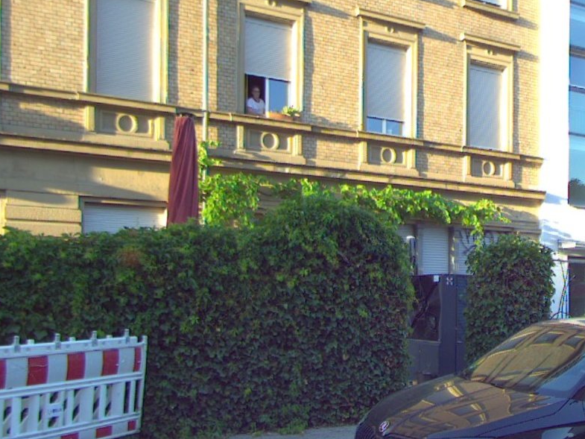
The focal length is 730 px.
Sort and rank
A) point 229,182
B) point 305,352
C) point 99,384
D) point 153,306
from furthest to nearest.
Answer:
point 229,182 → point 305,352 → point 153,306 → point 99,384

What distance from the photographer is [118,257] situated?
793 centimetres

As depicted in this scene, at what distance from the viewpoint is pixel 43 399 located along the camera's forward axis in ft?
24.3

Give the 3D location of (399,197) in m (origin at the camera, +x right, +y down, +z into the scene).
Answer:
(2.50, -0.49, 17.05)

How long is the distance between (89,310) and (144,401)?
1071 millimetres

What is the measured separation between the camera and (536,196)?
1887cm

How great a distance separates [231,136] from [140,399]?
8711 millimetres

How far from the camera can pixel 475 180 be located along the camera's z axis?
17939 mm

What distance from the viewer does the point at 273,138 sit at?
1632 centimetres

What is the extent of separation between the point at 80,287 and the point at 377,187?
9.93 metres

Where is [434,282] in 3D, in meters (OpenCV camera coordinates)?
(2.33, 0.99, 11.86)

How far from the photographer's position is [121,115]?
15.2 m

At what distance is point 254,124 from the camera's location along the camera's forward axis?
1621cm

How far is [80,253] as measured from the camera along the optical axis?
7823 mm

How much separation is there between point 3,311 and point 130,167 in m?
7.80

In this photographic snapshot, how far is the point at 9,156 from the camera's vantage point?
14.4 metres

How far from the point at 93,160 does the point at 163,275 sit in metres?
7.32

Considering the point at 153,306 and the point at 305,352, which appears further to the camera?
the point at 305,352

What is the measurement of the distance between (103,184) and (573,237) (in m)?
11.5

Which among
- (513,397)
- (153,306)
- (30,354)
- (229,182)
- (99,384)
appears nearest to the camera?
(513,397)

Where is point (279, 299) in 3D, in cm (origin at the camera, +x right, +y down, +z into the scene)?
(-14, 88, 848)

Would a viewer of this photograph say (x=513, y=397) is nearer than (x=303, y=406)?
Yes

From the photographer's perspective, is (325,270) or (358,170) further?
(358,170)
